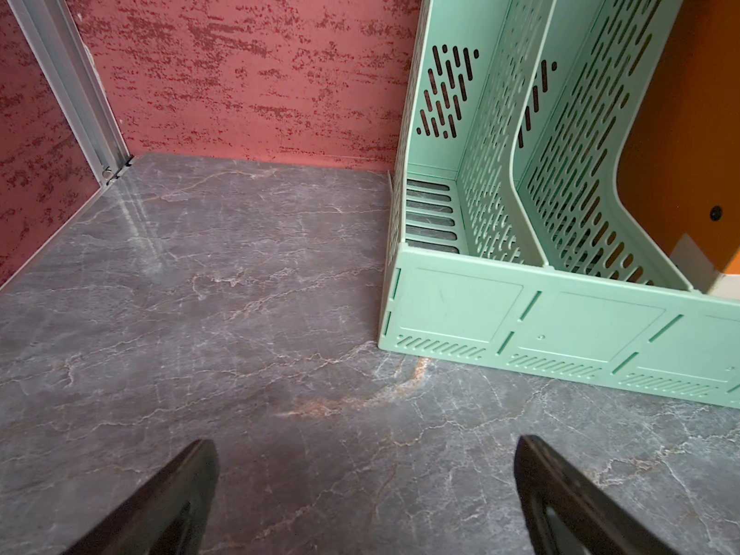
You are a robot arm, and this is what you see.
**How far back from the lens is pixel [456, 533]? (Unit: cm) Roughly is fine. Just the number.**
16

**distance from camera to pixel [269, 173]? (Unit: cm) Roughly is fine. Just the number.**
38

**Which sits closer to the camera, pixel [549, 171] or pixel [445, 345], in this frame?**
pixel [445, 345]

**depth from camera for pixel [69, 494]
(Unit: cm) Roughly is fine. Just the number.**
15

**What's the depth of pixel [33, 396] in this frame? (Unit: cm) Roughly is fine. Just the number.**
18

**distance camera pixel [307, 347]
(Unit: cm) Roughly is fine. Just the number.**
22

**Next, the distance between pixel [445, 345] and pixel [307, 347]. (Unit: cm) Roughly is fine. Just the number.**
10

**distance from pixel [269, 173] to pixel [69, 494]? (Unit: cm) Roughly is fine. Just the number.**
32

